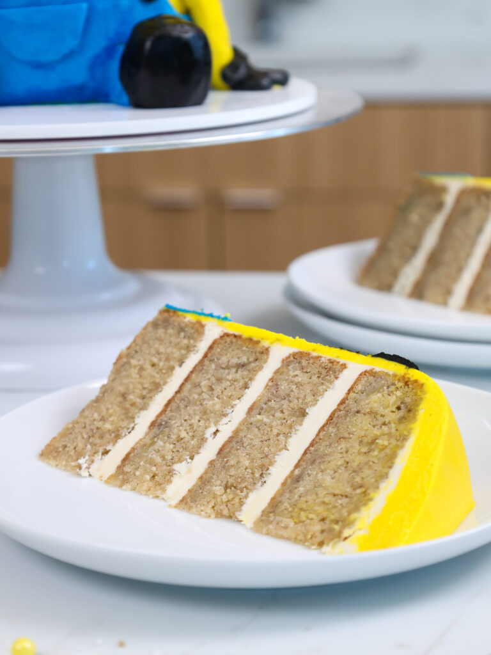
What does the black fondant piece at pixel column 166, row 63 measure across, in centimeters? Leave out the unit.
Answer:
4
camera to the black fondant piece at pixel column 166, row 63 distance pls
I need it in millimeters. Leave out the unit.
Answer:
690
